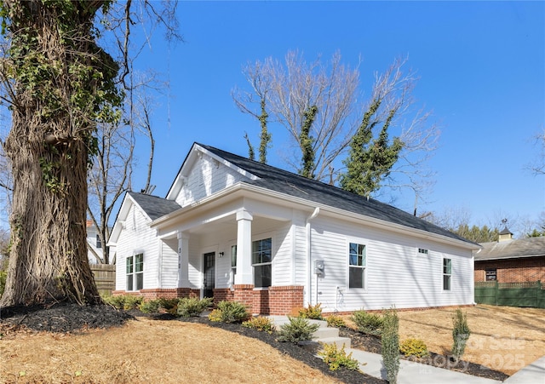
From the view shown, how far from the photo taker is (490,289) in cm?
2303

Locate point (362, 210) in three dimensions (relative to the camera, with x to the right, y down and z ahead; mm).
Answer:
(3031, 632, 13586)

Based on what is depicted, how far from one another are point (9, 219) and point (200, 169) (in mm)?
8089

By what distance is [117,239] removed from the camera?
18.8 metres

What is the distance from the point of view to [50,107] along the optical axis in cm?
647

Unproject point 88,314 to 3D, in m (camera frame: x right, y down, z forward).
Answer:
(-2.79, 1.87, 6.13)

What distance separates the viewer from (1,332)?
514cm

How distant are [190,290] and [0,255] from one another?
2168 cm

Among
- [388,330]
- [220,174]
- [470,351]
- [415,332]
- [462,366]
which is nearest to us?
[388,330]

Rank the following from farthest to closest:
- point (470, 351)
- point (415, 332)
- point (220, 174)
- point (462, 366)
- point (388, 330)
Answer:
point (220, 174) > point (415, 332) > point (470, 351) > point (462, 366) > point (388, 330)

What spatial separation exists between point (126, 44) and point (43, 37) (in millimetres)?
1547

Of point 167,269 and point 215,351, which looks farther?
point 167,269

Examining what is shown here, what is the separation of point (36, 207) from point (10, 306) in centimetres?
152

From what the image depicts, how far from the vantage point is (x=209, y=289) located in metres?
14.3

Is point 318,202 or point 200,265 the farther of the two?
point 200,265

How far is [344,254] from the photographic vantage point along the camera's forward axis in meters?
12.0

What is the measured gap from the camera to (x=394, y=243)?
1391cm

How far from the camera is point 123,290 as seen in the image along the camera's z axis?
1736cm

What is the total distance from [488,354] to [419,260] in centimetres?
688

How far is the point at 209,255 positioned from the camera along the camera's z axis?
14.5m

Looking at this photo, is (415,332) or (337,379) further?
(415,332)

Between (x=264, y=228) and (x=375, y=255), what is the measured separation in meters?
3.90

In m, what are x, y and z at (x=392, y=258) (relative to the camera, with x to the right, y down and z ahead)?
(4.11, 2.27, 13.74)
